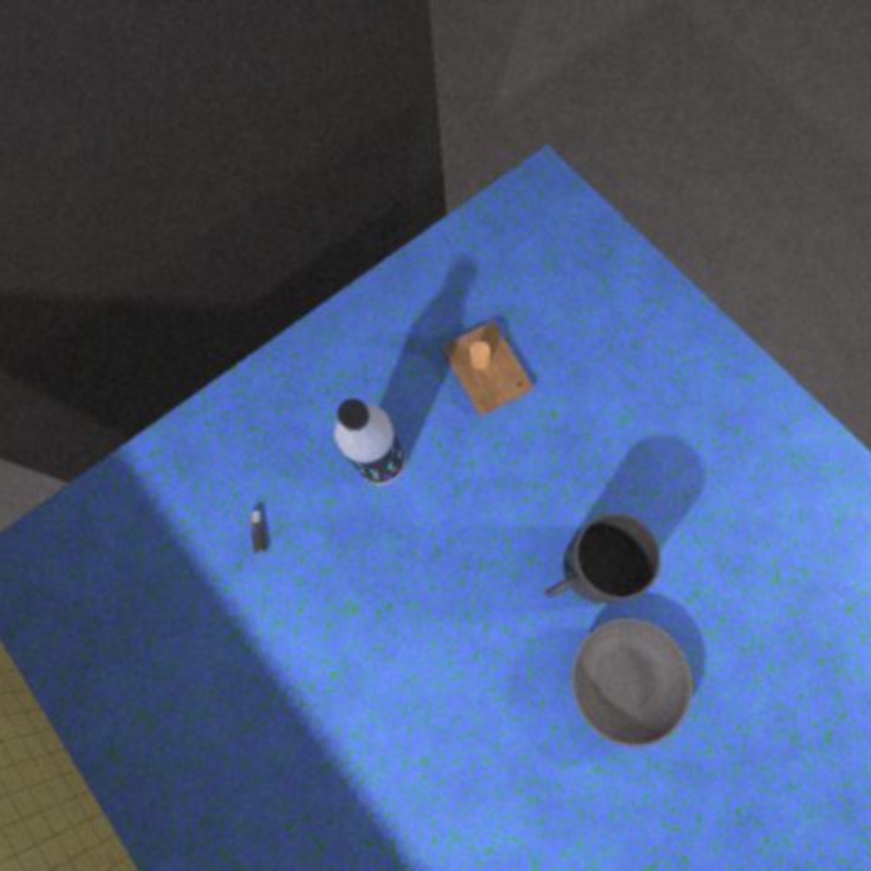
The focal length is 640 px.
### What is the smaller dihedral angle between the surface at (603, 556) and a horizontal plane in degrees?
~0°

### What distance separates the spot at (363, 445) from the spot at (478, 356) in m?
~0.218 metres

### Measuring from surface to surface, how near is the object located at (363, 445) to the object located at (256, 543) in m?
~0.129 metres

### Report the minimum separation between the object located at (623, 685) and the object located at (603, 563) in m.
~0.020 metres

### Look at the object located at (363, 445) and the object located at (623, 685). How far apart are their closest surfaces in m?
~0.294 metres

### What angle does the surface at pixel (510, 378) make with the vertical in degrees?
~88°

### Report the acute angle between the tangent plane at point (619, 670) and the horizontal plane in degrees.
~0°

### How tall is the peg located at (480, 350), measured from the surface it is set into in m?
~0.031 metres

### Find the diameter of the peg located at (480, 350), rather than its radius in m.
~0.026 metres

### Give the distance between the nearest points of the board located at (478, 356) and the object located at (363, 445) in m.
~0.108 metres

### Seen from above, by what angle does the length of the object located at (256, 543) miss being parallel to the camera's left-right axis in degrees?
~77°

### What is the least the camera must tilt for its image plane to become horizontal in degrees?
~17°

